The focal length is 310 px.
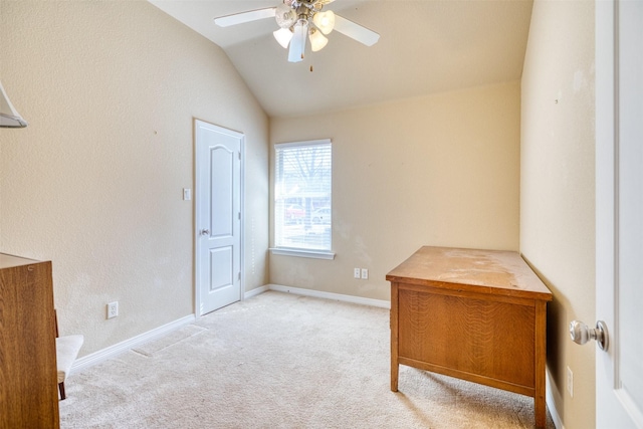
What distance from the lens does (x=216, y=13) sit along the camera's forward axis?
2.89 metres

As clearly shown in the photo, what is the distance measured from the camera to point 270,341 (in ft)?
9.12

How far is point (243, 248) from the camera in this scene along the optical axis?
12.9 feet

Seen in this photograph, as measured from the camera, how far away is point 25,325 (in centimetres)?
129

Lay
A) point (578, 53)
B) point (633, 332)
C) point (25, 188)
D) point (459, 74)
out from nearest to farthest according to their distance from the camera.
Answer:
point (633, 332)
point (578, 53)
point (25, 188)
point (459, 74)

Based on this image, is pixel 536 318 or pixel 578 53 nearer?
pixel 578 53

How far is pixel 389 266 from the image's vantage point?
3.66m

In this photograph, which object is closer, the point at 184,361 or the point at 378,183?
the point at 184,361

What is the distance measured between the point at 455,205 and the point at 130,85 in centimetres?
331

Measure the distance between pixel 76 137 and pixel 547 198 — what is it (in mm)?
3280

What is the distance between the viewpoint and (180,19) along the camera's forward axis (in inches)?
118

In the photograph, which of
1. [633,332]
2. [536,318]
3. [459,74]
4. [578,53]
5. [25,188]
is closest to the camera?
[633,332]

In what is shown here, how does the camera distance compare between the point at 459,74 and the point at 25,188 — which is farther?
the point at 459,74

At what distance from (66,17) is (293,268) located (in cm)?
331

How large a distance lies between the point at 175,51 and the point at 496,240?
3710 mm

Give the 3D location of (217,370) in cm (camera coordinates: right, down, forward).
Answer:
(-77, 116, 229)

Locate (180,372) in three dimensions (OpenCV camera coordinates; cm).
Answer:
(-104, 116, 227)

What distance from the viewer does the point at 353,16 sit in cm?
284

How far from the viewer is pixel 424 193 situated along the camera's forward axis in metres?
3.47

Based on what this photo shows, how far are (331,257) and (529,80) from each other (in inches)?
107

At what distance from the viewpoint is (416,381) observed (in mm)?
2166

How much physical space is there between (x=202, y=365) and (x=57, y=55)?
2.47m

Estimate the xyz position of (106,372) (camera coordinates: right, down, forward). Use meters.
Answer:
(-1.57, 1.16, 2.27)
